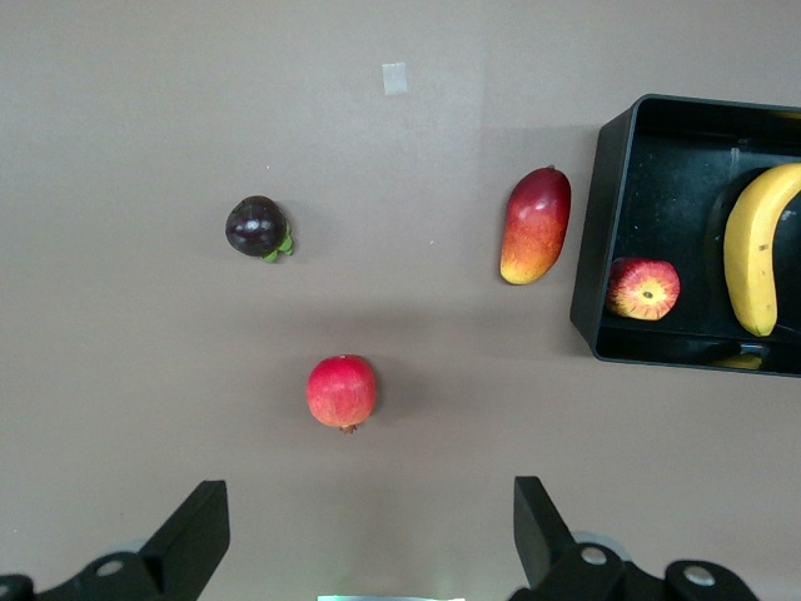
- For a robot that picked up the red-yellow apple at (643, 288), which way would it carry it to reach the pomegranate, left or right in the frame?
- left
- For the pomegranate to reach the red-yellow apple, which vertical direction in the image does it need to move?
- up
